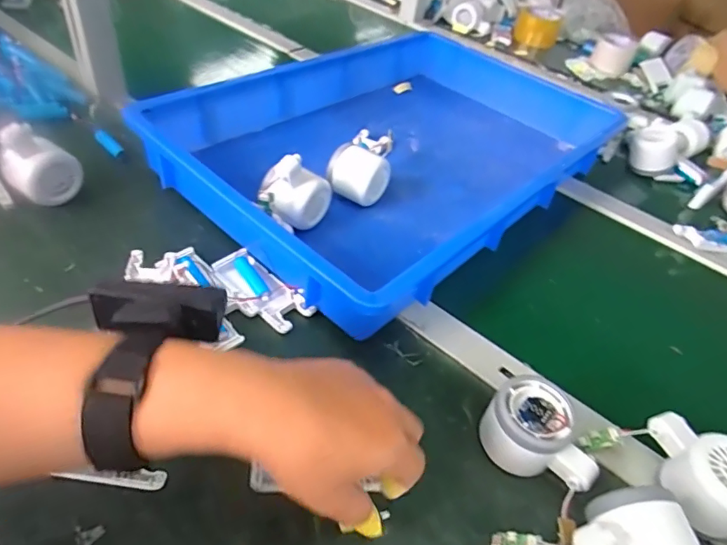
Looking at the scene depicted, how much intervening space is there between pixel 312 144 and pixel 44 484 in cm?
49.4

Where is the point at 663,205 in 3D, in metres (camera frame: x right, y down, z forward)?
(0.447, -0.100, 0.735)

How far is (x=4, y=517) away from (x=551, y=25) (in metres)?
1.18

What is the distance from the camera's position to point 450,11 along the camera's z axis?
1060mm

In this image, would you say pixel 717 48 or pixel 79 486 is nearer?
pixel 79 486

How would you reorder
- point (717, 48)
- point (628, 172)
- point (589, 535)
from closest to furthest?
point (589, 535)
point (628, 172)
point (717, 48)

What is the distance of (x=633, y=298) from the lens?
2.030ft

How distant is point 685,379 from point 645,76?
68.5cm

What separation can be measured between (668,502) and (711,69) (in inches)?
36.09

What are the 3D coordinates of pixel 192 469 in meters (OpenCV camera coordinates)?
(-0.117, 0.135, 0.339)

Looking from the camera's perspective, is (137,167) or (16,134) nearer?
(16,134)

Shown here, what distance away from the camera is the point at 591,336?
53.6 centimetres

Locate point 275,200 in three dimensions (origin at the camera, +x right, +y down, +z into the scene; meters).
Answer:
(-0.083, -0.068, 0.464)

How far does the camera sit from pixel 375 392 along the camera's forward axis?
285 millimetres

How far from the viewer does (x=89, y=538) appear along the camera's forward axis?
30.7cm

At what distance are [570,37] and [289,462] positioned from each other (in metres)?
1.17

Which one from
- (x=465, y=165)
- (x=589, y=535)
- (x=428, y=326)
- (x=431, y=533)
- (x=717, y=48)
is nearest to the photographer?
(x=589, y=535)

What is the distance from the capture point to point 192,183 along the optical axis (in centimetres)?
47.9

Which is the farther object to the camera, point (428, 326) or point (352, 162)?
point (352, 162)

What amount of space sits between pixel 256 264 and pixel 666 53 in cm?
95.4

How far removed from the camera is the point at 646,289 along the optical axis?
61.7 centimetres

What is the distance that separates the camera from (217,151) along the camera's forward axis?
606mm

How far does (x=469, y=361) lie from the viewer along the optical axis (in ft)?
1.45
